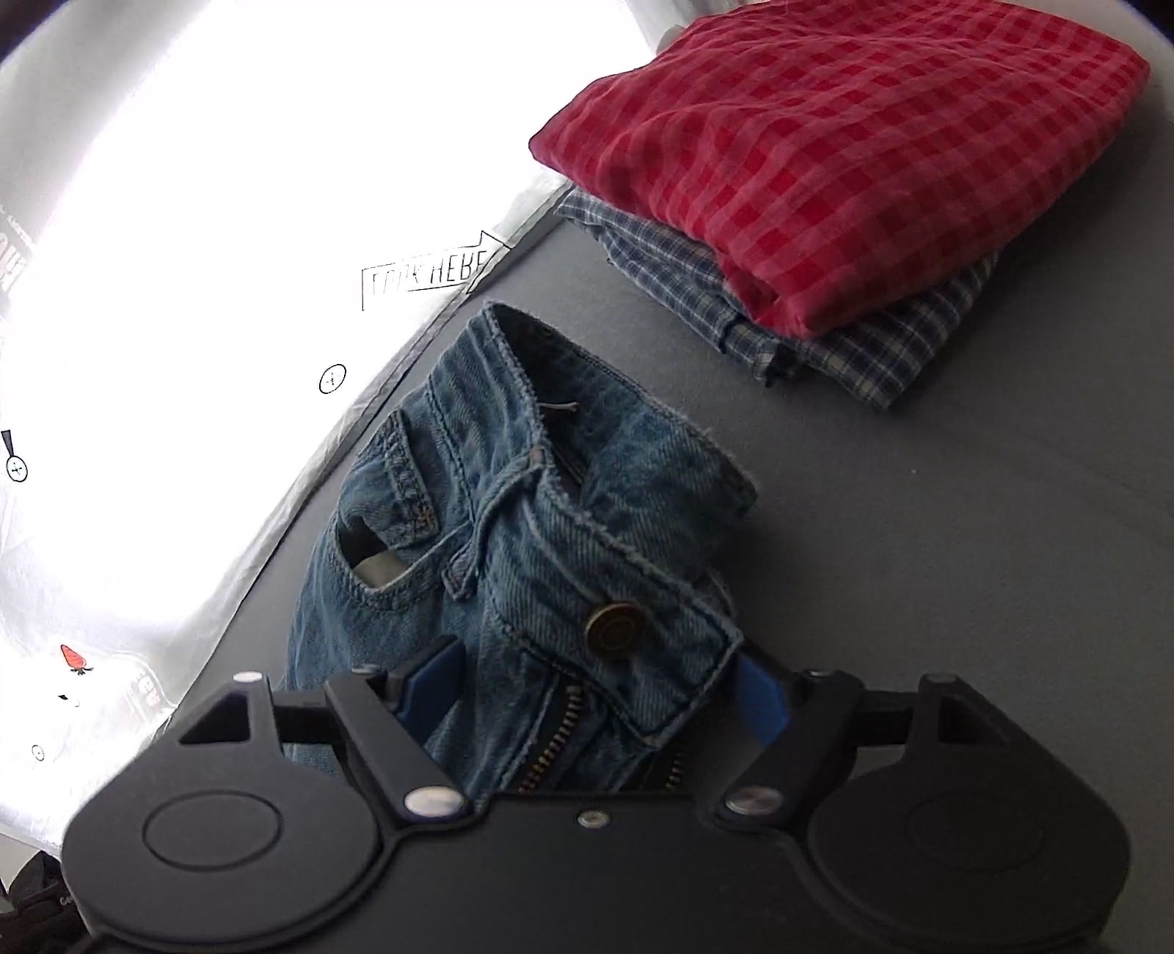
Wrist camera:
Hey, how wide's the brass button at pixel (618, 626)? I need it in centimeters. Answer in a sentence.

The brass button at pixel (618, 626) is roughly 1.5cm across.

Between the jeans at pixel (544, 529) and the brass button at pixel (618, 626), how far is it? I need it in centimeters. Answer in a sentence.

The estimated distance from the jeans at pixel (544, 529) to the brass button at pixel (618, 626) is 2.9cm.

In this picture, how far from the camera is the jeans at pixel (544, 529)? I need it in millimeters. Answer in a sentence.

In this image, the depth of the jeans at pixel (544, 529) is roughly 129mm.

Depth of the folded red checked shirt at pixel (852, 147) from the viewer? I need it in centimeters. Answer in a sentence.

The distance from the camera to the folded red checked shirt at pixel (852, 147) is 11.7cm.

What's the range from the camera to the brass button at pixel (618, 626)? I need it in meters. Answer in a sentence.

The brass button at pixel (618, 626) is at a depth of 0.119m.

